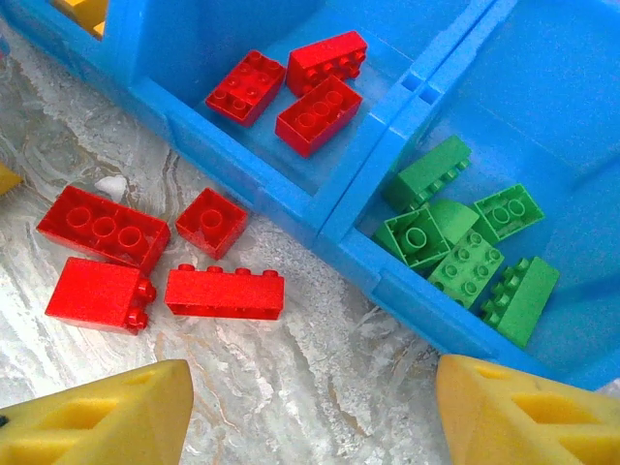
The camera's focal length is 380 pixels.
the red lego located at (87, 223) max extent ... 67 mm
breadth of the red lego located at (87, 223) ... 33 mm
